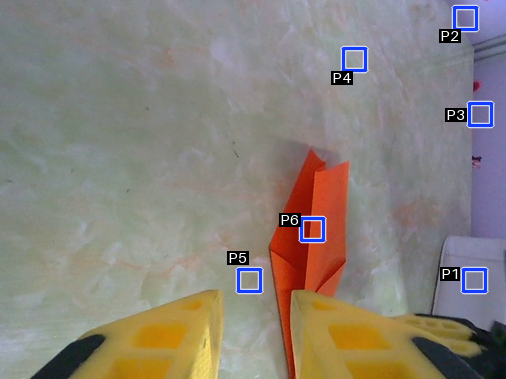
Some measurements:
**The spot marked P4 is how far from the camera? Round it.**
13 in

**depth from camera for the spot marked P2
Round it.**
23 in

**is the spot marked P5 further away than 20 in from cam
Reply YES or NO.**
NO

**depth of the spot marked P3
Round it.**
27 in

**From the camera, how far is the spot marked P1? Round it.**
17 in

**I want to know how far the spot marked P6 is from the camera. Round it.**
10 in

